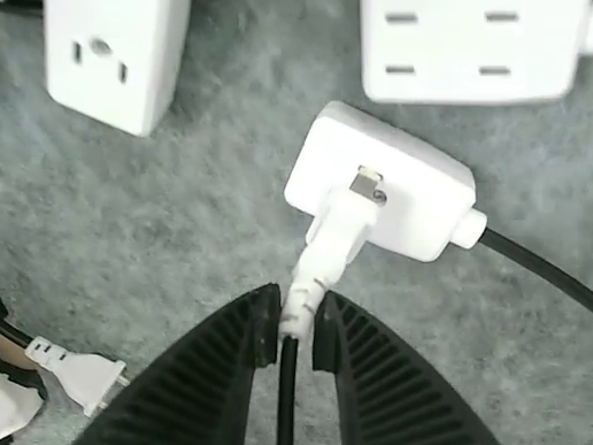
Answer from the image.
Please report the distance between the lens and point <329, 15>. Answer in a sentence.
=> The distance from the camera to point <329, 15> is 14.7 centimeters.
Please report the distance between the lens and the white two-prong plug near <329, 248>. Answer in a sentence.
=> The distance from the camera to the white two-prong plug near <329, 248> is 13.3 centimeters.
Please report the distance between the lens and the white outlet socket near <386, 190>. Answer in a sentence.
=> The distance from the camera to the white outlet socket near <386, 190> is 15.1 centimeters.
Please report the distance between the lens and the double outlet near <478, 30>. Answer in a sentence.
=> The distance from the camera to the double outlet near <478, 30> is 12.8 centimeters.
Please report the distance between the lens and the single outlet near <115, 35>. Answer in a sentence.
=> The distance from the camera to the single outlet near <115, 35> is 13.9 centimeters.
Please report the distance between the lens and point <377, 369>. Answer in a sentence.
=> The distance from the camera to point <377, 369> is 10.1 centimeters.
